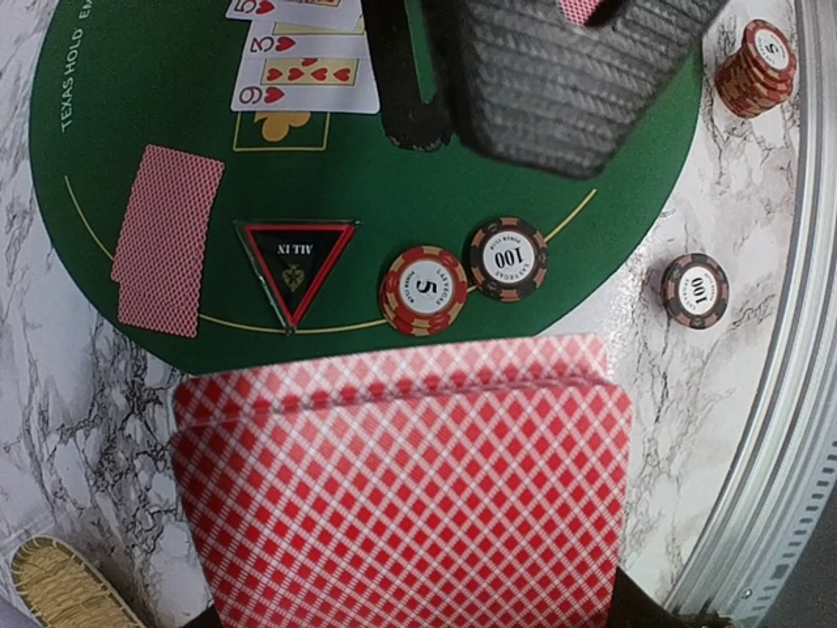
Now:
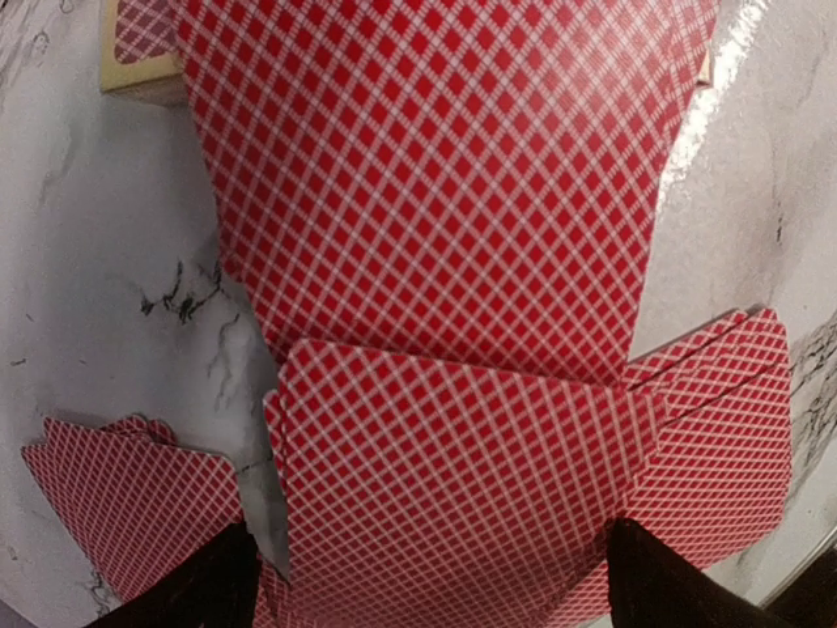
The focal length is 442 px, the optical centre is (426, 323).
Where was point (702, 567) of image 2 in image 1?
out of view
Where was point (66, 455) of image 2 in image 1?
out of view
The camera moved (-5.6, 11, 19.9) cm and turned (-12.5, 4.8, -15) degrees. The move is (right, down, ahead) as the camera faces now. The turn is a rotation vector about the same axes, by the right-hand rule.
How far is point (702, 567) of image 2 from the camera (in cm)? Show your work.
Same point in image 1: out of view, so can't triangulate
Depth by eye ≈ 10.0 cm
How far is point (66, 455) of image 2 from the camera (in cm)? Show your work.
Same point in image 1: out of view, so can't triangulate
Depth by eye ≈ 9.2 cm
